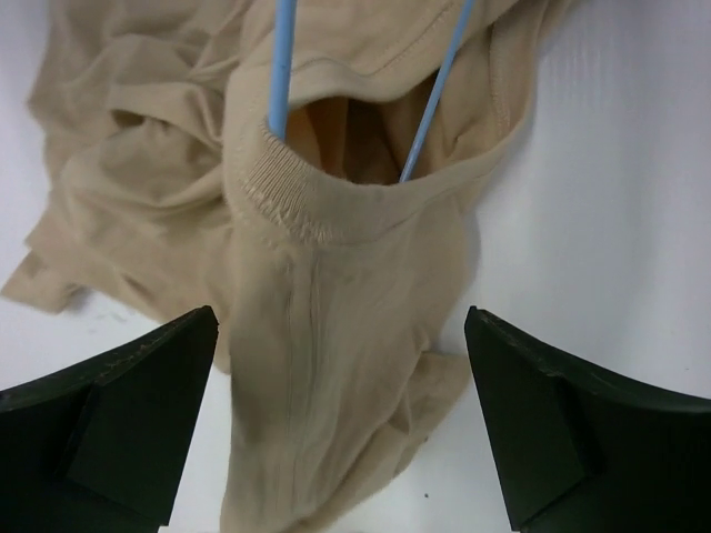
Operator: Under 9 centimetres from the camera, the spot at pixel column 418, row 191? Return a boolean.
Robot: false
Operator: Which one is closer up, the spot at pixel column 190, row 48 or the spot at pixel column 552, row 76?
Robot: the spot at pixel column 552, row 76
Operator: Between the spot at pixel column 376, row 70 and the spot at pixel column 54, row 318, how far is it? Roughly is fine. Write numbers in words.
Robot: thirty-nine centimetres
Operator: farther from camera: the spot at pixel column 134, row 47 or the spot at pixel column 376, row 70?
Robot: the spot at pixel column 134, row 47
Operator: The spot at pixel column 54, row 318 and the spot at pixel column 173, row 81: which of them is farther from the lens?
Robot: the spot at pixel column 54, row 318
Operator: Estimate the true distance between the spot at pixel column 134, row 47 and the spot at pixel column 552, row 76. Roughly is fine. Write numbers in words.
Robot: twenty-five centimetres
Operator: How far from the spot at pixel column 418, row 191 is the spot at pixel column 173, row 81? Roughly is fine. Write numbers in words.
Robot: nineteen centimetres
